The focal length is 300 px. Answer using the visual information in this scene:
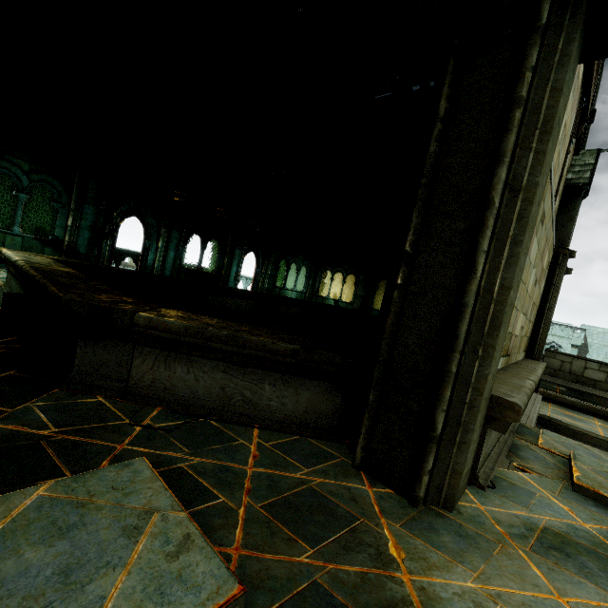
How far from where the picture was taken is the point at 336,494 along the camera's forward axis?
2.20 meters

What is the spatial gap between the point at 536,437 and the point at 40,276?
7.04m

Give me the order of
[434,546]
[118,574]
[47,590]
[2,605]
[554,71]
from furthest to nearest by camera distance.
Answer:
[554,71] → [434,546] → [118,574] → [47,590] → [2,605]

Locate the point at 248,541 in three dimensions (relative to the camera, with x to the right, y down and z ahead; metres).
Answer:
(-0.30, 1.29, 1.65)

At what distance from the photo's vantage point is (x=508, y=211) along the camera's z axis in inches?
86.4

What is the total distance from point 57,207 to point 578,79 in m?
15.2

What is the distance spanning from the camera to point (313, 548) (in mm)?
1695

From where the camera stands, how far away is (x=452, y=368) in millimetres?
2178

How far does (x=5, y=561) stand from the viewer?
1.18m

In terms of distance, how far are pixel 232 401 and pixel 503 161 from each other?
3.03m

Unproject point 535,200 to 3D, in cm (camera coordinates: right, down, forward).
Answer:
(169, -75, 222)

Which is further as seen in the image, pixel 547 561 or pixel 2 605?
pixel 547 561

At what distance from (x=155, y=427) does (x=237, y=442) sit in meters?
0.68

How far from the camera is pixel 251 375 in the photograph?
10.0ft

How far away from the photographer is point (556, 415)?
8383 mm

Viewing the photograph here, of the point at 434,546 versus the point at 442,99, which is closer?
the point at 434,546

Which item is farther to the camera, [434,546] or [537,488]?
[537,488]

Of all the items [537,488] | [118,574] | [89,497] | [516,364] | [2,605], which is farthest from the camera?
[516,364]

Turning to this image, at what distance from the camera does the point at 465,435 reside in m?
2.26

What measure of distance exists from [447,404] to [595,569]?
4.47 feet

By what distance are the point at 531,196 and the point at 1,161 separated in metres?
13.3

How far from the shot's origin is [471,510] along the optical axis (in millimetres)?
2363

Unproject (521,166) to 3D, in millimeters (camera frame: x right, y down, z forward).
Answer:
(1552, -982, 2174)
